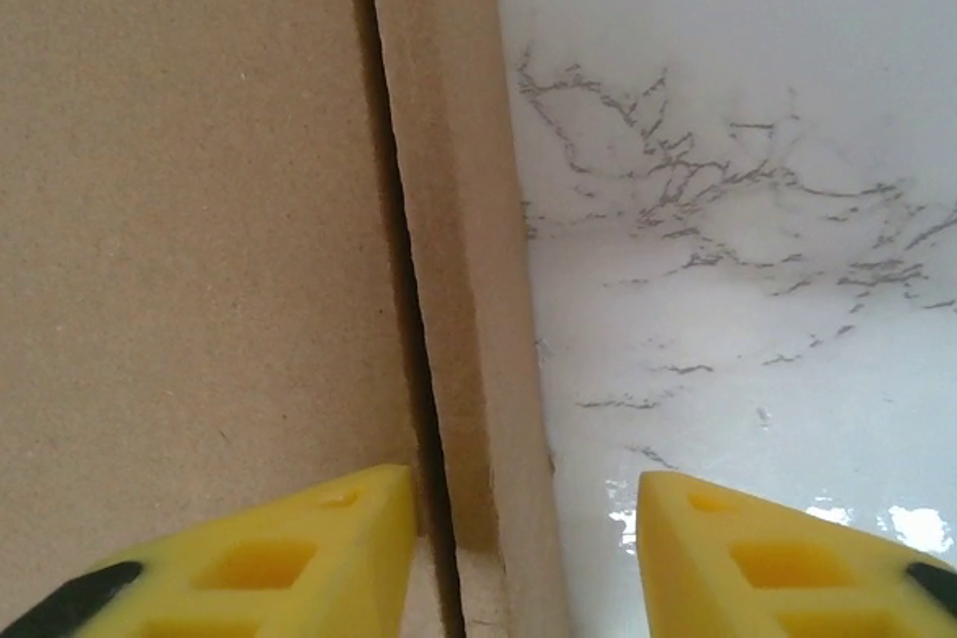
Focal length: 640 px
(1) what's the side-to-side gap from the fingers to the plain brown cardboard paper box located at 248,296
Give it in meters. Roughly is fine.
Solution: From here, 0.04 m to the left.
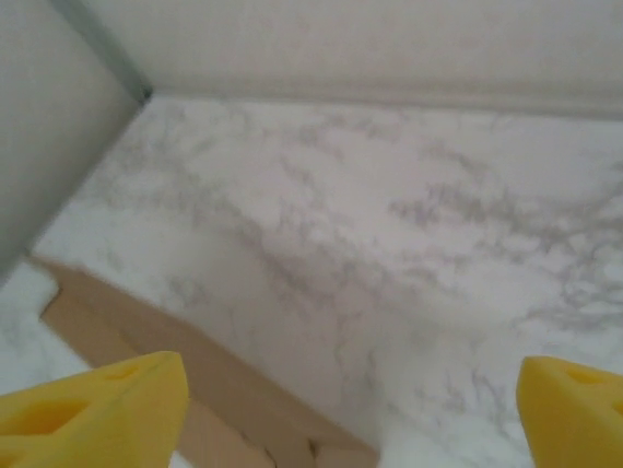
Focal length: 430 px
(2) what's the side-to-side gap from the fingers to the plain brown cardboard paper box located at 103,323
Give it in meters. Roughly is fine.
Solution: From here, 0.19 m to the left.
